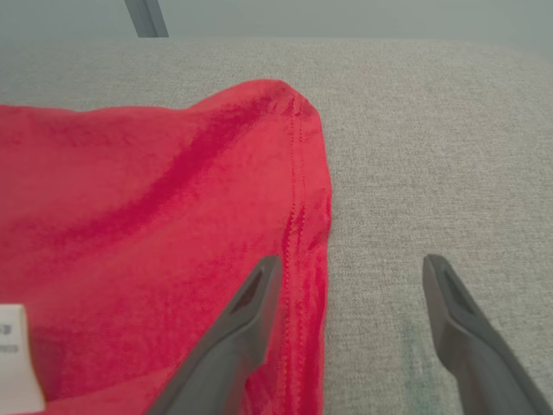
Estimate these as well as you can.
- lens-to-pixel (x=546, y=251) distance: 0.129 m
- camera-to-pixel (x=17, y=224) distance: 0.155 m
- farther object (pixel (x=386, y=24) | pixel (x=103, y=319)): Pixel (x=386, y=24)
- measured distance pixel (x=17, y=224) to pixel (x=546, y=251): 0.216 m
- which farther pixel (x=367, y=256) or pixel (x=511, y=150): Pixel (x=511, y=150)
